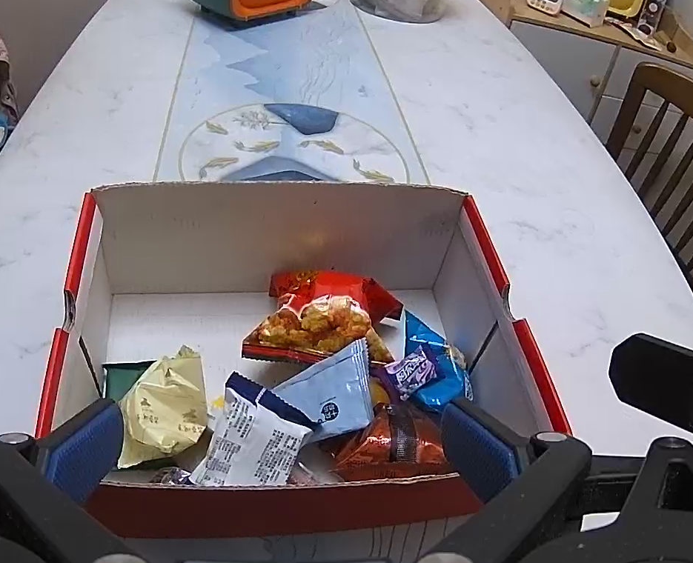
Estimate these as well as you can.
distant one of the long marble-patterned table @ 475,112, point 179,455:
long marble-patterned table @ 475,112
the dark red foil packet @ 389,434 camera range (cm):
30.6
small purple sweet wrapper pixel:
413,370
